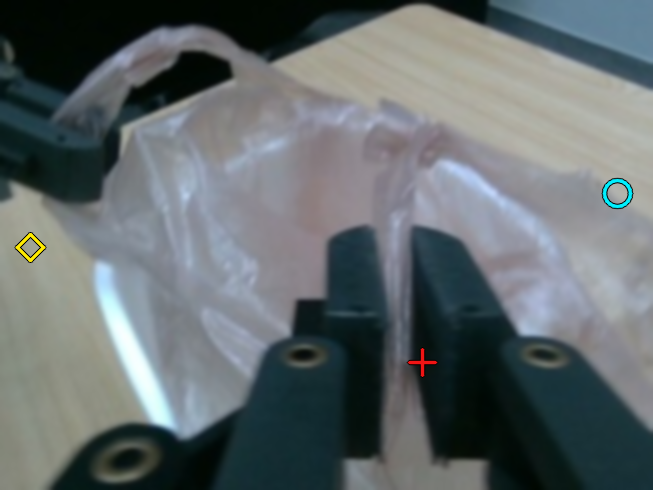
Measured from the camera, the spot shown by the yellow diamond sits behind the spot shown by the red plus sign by 34.3 cm.
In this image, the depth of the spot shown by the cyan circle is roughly 38.7 cm.
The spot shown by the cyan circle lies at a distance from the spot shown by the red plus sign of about 37.1 cm.
